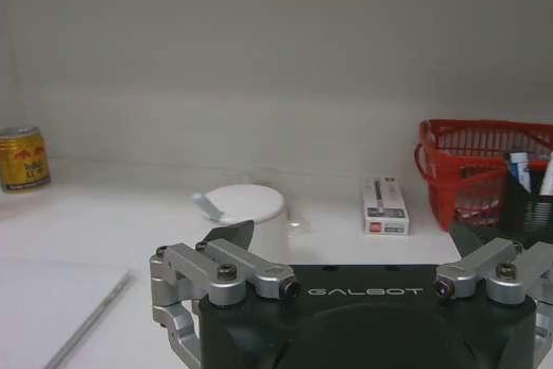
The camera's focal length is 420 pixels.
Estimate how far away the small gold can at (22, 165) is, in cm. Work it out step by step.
Physical size ≈ 10.0 cm
Edge pixels: (15, 127), (27, 191)
Size in the image = √((27 − 15)² + (191 − 127)²) = 65 px
Depth = focal length × physical size ÷ size in the image = 420 × 10.0 ÷ 65 = 64.6 cm
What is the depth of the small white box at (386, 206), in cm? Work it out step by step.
Physical size ≈ 5.7 cm
Edge pixels: (363, 206), (404, 206)
Size in the image = 404 − 363 = 41 px
Depth = focal length × physical size ÷ size in the image = 420 × 5.7 ÷ 41 = 58.4 cm
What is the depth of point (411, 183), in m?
0.70
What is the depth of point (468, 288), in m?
0.13
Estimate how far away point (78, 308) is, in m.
0.39
